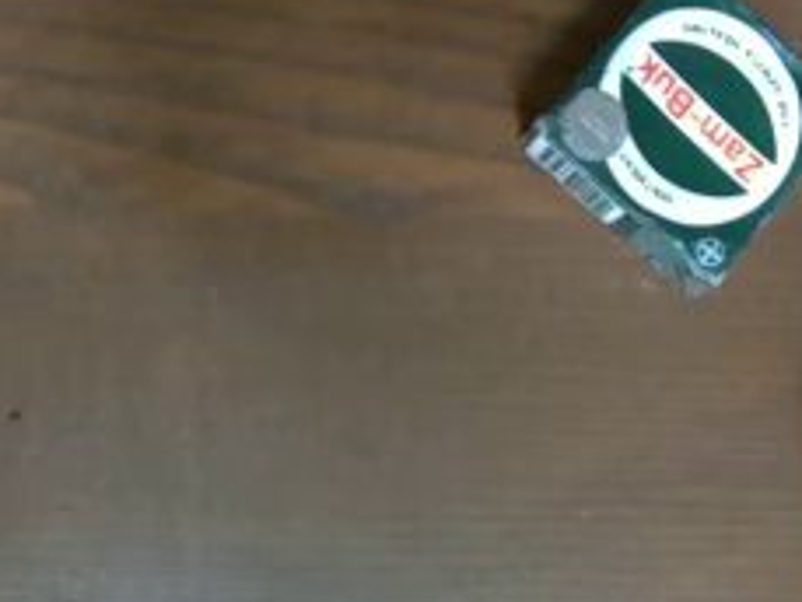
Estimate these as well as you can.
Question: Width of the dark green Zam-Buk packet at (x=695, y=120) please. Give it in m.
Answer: Somewhere near 0.062 m.

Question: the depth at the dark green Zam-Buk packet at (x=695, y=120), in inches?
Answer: Somewhere near 11.7 in.

